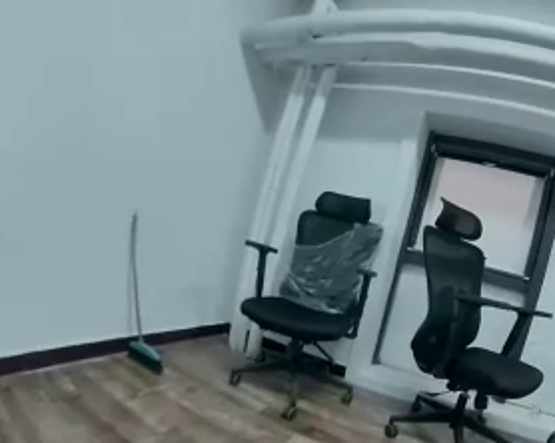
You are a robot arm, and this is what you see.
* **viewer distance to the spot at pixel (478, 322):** 51.0 inches
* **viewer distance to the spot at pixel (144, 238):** 70.3 inches
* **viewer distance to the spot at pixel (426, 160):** 79.3 inches
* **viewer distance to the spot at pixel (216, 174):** 84.7 inches
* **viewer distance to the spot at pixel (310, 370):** 66.1 inches
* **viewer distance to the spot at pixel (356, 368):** 67.8 inches
